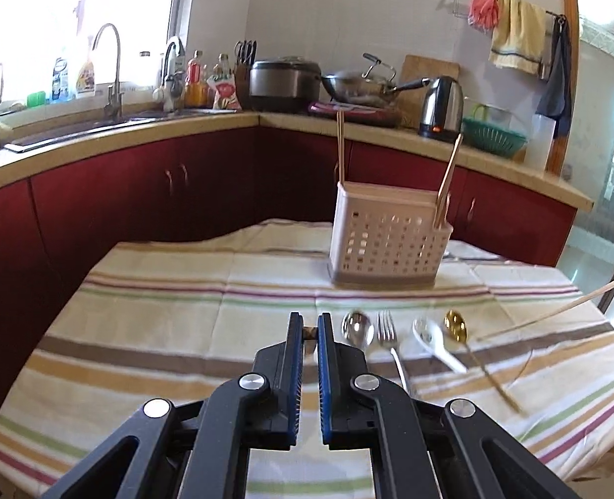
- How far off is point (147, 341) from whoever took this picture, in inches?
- About 12.4 in.
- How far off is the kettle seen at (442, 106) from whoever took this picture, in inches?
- About 32.8 in.
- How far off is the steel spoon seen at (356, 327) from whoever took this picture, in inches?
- About 14.2 in.
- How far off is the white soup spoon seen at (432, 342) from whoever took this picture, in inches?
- About 14.3 in.
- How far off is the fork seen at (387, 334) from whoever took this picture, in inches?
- About 14.5 in.
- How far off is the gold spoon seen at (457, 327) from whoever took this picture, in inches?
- About 14.7 in.
